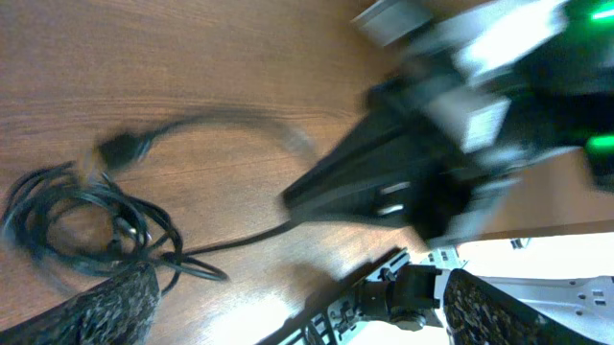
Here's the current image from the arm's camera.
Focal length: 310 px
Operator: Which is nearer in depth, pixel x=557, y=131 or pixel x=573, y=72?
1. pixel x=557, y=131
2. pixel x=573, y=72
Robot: 2. pixel x=573, y=72
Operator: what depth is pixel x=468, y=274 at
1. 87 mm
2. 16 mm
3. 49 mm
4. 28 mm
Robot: 1. 87 mm
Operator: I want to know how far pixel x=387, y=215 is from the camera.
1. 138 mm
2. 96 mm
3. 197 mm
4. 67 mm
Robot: 3. 197 mm
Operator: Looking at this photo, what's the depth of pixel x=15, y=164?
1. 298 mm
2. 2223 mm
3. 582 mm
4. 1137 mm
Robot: 1. 298 mm
